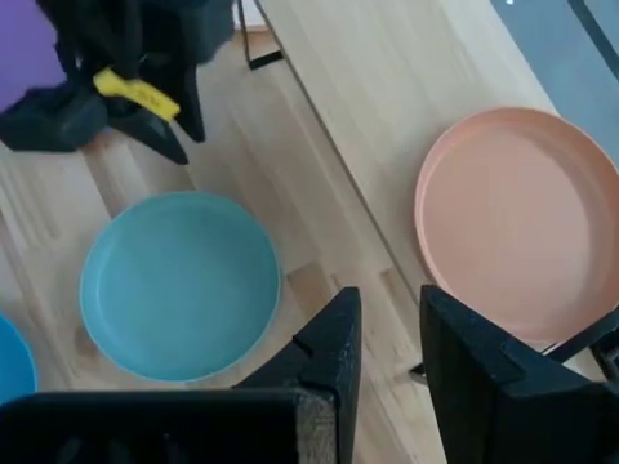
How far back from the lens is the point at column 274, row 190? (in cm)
About 47.0cm
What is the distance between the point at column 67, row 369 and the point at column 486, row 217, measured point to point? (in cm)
About 40.8cm
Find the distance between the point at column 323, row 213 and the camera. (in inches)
About 18.5in
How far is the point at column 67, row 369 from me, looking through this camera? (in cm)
About 41.8cm
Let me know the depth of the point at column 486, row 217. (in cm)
About 32.2cm
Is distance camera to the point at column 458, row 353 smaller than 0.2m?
Yes
